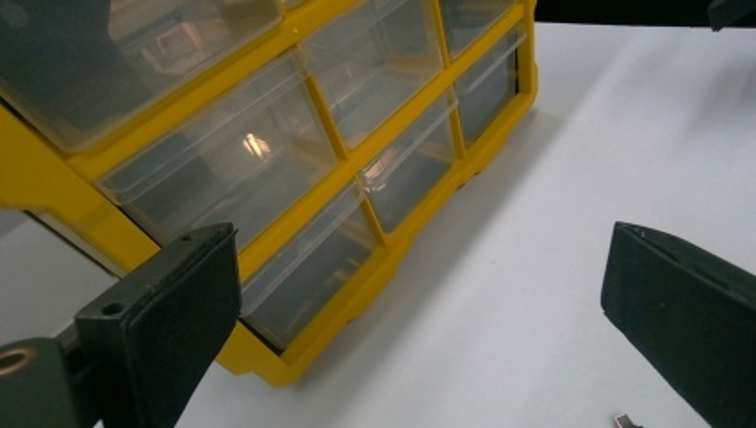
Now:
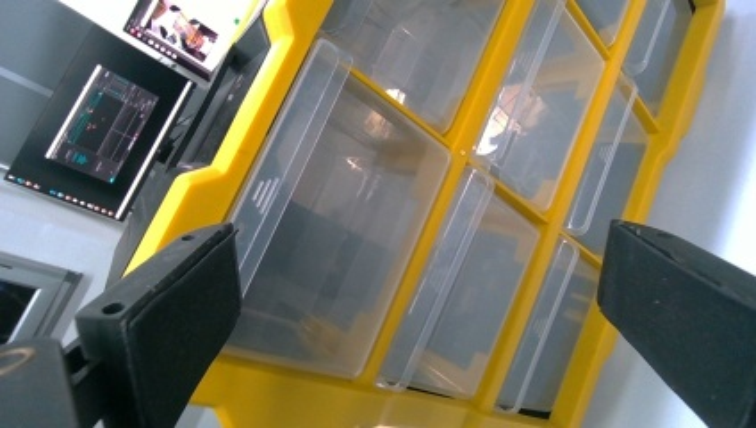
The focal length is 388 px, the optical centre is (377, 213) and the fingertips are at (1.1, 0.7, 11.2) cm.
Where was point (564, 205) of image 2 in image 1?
[368, 153]
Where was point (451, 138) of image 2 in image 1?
[290, 11]
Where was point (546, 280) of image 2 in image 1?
[324, 209]
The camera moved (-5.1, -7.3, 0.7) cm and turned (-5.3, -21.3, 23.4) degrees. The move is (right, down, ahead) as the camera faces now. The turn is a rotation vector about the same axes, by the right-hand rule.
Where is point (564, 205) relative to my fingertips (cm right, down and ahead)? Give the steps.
In image 1: (368, 153)
Lens distortion: small
With the camera's turn undone = (368, 153) rotated by (5.3, 21.3, -23.4) degrees = (482, 91)
Parallax in y = 91 − 205 = -114 px
Pixels from centre = 91 − 213 = -122 px
Depth = (focal length × move down − pixels from centre × move ahead) / parallax = (388 × (-7.3) − (-122) × 0.7) / (-114) = (-2832.4 − (-85.4)) / (-114) = -2747 / (-114) = 24.1 cm
Right of the camera ≈ 11.7 cm
Down from the camera ≈ -0.4 cm
From the fingertips = (right, down, depth) − fingertips = (11.7, -0.4, 24.1) − (1.1, 0.7, 11.2) = (10.6, -1.1, 12.9) cm
Is that point where the fingertips would close? no
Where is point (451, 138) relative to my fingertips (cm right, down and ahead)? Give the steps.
In image 1: (290, 11)
Lens distortion: small
With the camera's turn undone = (290, 11) rotated by (5.3, 21.3, -23.4) degrees = (351, -1)
Parallax in y = -1 − 138 = -139 px
Pixels from centre = -1 − 213 = -214 px
Depth = (focal length × move down − pixels from centre × move ahead) / parallax = (388 × (-7.3) − (-214) × 0.7) / (-139) = (-2832.4 − (-149.8)) / (-139) = -2682.6 / (-139) = 19.3 cm
Right of the camera = (x − centre x) × depth / focal length = (451 − 377) × 19.3 / 388 = 3.7 cm
Down from the camera = (y − centre y) × depth / focal length = (138 − 213) × 19.3 / 388 = -3.7 cm
From the fingertips = (right, down, depth) − fingertips = (3.7, -3.7, 19.3) − (1.1, 0.7, 11.2) = (2.6, -4.4, 8.1) cm
Is that point where the fingertips would close? no
